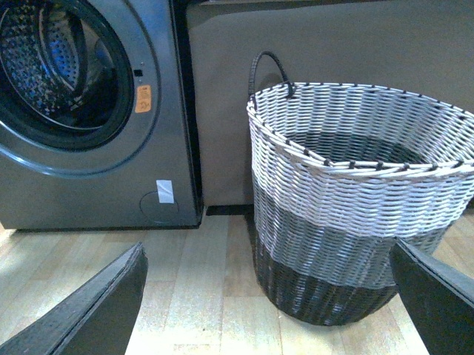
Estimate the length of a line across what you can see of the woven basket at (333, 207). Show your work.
Actual size ≈ 50.7 cm
Opposite edges: (360, 84), (360, 319)
Size in the image = 319 - 84 = 235 px
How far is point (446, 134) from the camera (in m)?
0.58
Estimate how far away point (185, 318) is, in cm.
66.4
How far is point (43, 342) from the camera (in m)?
0.06
